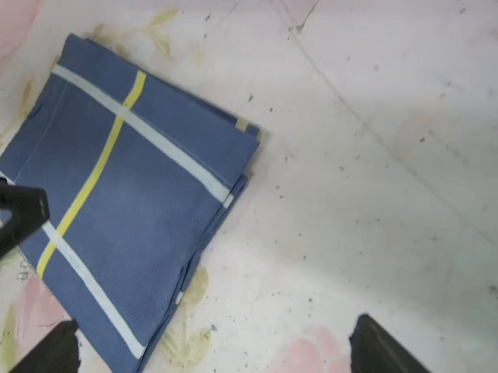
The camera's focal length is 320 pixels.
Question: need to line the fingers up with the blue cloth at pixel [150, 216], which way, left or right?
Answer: Left.

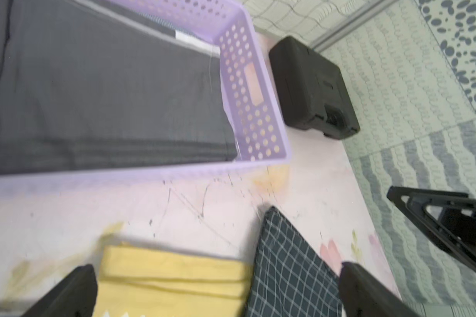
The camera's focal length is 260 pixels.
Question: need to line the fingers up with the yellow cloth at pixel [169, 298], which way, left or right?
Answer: Left.

